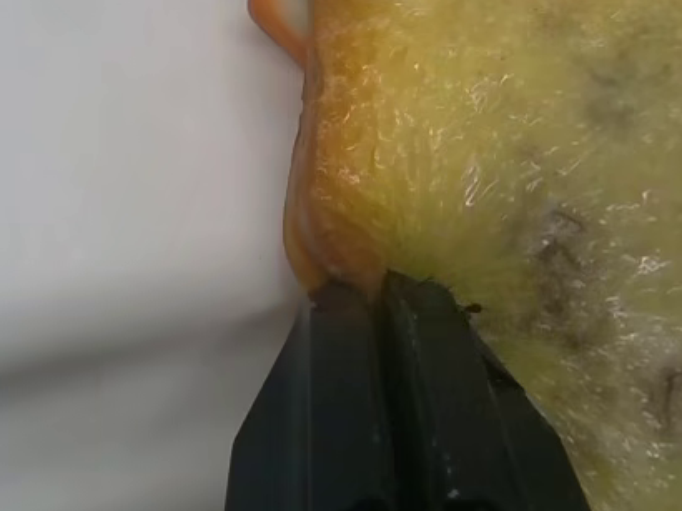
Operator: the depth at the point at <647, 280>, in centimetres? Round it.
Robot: 10 centimetres.
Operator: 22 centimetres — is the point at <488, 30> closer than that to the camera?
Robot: Yes.
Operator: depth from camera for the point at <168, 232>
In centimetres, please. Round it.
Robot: 11 centimetres.
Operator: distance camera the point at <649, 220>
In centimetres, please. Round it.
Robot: 10 centimetres.
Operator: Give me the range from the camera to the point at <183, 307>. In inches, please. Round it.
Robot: 4 inches.
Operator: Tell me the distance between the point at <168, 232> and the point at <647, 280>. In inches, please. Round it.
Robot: 3 inches.
